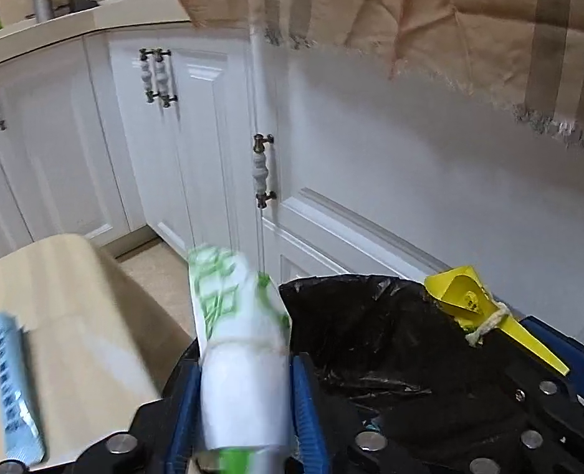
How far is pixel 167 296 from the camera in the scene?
102.7 centimetres

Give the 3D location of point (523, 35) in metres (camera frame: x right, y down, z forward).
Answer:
(0.159, -0.138, 0.196)

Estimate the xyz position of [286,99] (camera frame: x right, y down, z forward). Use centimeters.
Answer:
(-0.4, -17.8, 47.6)

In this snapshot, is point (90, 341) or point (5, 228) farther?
point (5, 228)

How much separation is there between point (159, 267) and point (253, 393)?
3.591 ft

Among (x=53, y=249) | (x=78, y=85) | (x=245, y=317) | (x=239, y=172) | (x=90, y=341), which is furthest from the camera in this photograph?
(x=78, y=85)

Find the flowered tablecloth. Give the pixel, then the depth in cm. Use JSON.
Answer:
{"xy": [90, 306], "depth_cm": 19.4}

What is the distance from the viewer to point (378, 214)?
448 millimetres

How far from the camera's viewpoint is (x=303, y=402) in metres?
0.09

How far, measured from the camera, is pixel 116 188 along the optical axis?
1.04m

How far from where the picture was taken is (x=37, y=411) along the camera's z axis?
0.14 metres

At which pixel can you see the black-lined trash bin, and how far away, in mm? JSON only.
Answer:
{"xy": [364, 350], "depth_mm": 351}

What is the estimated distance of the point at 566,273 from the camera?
0.29m

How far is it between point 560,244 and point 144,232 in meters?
1.16

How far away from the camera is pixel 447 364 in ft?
0.99

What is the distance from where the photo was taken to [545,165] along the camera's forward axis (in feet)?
0.89

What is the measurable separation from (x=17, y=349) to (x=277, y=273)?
0.54 meters

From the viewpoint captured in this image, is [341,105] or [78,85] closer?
[341,105]

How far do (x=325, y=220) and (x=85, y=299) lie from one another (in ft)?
1.22

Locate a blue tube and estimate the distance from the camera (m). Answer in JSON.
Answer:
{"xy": [15, 393], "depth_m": 0.134}
